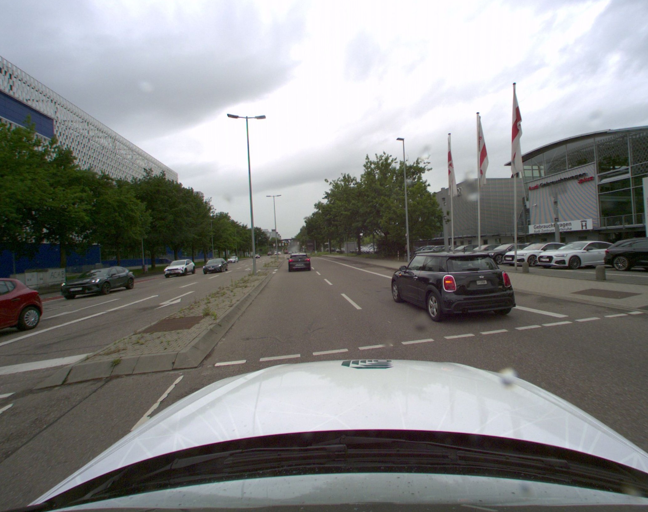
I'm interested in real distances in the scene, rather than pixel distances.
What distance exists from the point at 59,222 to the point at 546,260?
37.8 meters

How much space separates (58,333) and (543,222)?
134 ft

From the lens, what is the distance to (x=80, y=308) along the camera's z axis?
13635 mm

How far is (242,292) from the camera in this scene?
11749mm

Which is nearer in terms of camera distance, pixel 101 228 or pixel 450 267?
pixel 450 267

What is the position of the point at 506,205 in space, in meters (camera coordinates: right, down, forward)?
(30.49, -8.33, 47.14)

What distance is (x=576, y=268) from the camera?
13.2 meters

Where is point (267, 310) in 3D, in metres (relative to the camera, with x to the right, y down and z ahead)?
(-1.47, 1.44, 8.64)

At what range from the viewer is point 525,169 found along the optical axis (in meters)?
12.9

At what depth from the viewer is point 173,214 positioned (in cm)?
5196

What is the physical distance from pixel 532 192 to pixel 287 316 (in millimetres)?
38516

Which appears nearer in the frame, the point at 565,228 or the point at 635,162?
the point at 635,162

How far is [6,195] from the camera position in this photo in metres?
20.3

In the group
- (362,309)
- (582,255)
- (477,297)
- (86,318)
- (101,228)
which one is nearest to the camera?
(477,297)

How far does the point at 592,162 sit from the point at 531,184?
309 inches

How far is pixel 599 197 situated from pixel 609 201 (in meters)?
8.35

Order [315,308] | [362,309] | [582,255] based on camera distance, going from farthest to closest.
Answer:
[582,255]
[315,308]
[362,309]

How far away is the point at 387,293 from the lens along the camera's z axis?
10353mm

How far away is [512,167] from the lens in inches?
531

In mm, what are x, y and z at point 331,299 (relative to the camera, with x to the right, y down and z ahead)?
(304, 1358, 9835)

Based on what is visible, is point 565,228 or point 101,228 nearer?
point 565,228

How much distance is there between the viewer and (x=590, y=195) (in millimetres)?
26826

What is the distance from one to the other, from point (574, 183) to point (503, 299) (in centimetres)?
3349
